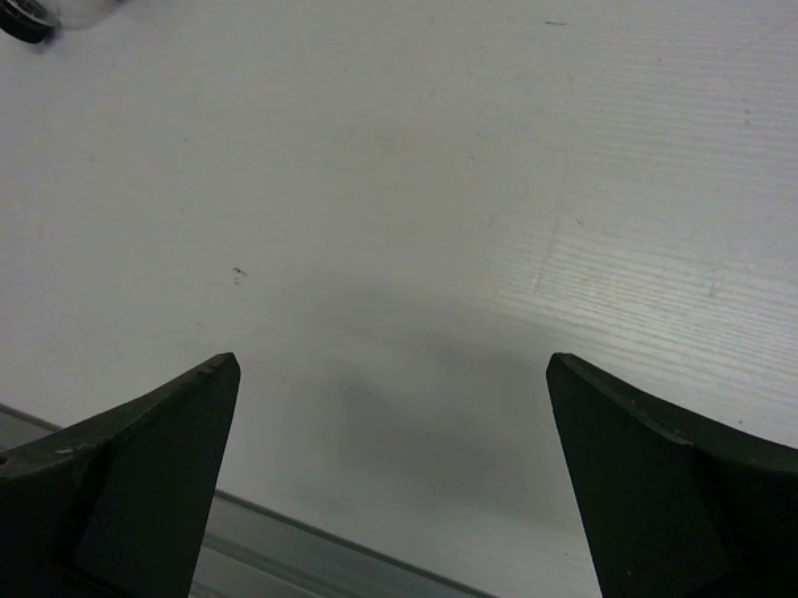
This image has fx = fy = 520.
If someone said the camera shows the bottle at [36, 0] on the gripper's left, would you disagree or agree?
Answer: agree
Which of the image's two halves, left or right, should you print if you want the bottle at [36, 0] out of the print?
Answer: right
